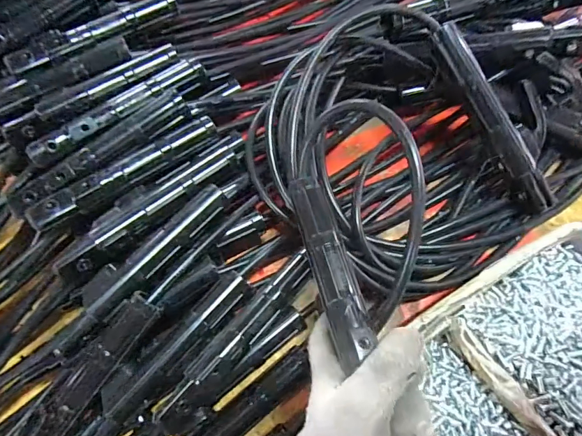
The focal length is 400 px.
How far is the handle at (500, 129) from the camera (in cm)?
36.6
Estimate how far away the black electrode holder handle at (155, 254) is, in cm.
36.4
